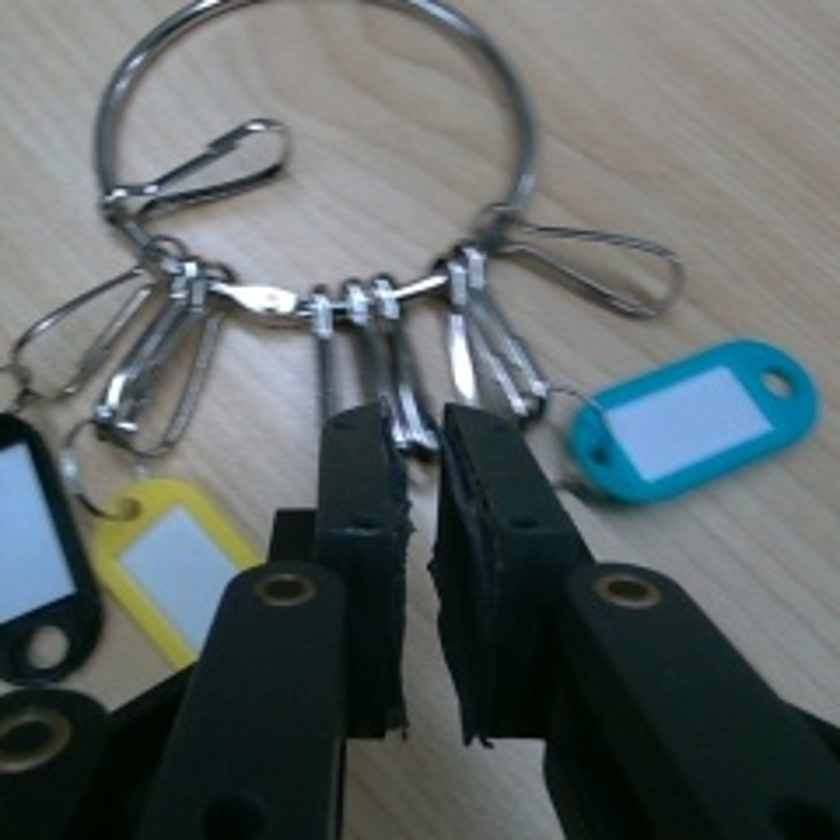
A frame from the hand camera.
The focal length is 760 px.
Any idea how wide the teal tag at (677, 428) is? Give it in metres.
The physical width of the teal tag at (677, 428) comes out to 0.022 metres.

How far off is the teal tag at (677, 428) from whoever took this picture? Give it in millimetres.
From the lens, the teal tag at (677, 428) is about 131 millimetres away.

